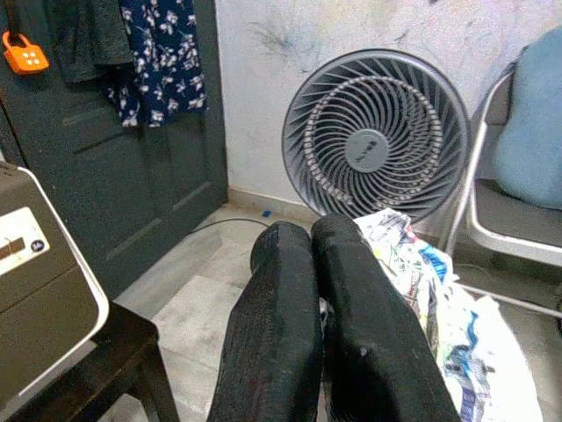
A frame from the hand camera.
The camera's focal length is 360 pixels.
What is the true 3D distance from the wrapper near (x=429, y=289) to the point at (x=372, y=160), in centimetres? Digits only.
40.4
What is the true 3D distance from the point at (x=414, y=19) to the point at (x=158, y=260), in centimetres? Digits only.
109.2
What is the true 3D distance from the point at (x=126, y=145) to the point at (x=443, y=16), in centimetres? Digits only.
95.3
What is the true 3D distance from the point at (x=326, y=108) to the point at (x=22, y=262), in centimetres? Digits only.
40.5
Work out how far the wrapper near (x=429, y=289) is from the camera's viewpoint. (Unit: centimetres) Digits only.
11.1
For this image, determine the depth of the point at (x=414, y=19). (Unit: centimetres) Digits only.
100.7
